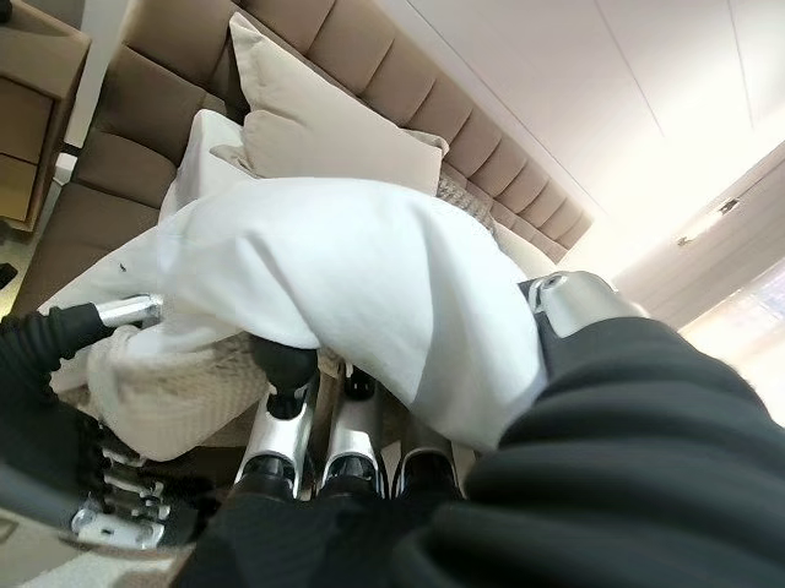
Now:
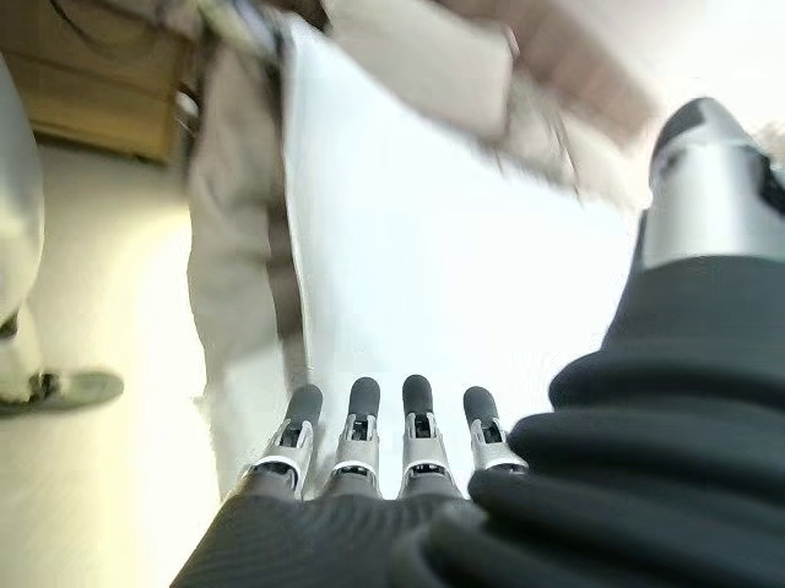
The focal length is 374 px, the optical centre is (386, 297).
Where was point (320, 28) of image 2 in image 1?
[240, 120]
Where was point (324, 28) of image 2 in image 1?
[244, 120]
